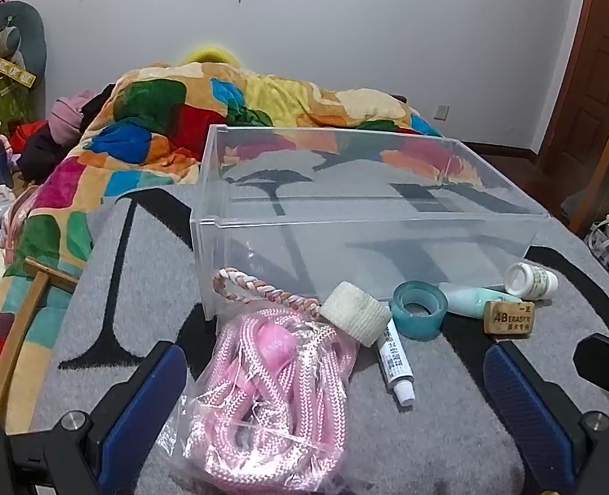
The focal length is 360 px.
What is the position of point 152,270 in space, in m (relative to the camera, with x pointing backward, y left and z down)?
(-0.257, 0.116, 0.017)

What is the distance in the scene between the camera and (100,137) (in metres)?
0.628

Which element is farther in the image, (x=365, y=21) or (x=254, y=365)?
(x=365, y=21)

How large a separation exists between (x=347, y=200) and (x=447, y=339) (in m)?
0.189

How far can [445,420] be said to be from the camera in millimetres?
173

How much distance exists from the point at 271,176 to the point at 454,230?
0.191m

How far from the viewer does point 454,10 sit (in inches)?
58.91

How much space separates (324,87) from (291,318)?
5.746 ft

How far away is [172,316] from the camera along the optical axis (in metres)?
0.223

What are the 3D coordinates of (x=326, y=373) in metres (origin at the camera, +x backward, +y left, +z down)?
(-0.176, -0.010, 0.064)

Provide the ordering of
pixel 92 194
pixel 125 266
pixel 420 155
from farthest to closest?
1. pixel 92 194
2. pixel 420 155
3. pixel 125 266

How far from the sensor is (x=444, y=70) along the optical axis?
68.64 inches

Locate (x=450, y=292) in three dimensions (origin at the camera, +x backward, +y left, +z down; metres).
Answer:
(-0.243, -0.104, 0.033)

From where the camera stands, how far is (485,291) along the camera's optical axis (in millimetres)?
243

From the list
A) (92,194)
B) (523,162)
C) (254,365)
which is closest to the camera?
(254,365)

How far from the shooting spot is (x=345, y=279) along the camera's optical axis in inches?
9.20

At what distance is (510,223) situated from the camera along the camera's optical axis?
23.0cm

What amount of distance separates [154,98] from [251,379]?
2.226ft

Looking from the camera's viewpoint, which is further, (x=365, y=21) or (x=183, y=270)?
(x=365, y=21)

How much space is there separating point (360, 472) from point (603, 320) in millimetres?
261

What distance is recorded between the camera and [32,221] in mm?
435

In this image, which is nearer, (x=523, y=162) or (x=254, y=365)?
(x=254, y=365)

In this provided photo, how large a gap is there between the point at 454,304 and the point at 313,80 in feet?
5.579
